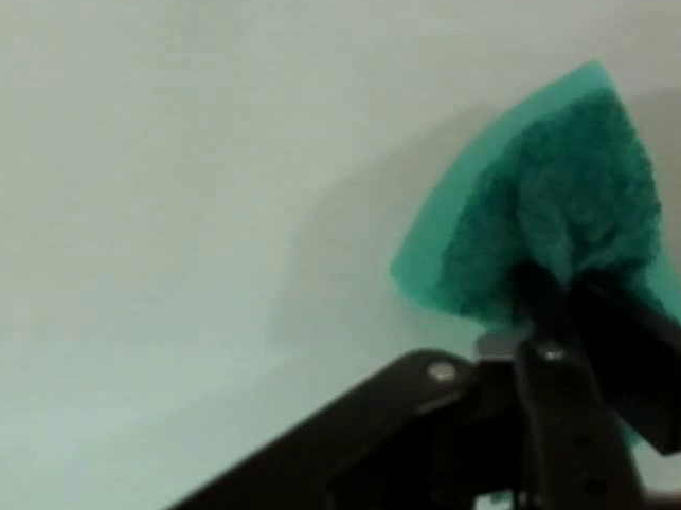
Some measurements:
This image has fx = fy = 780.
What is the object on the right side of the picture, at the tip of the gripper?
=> It appears to be a sponge or a folded cleaning cloth.
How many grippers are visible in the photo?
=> One gripper.
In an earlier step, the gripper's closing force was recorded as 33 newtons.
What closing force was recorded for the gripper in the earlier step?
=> The recorded closing force was 33 newtons.
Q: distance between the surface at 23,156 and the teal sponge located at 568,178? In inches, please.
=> 4.7 inches
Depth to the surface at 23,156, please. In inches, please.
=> 7.1 inches
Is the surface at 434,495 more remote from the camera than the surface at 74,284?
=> No
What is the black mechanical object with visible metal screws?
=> It is a robotic gripper.
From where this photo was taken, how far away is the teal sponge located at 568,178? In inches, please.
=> 6.3 inches
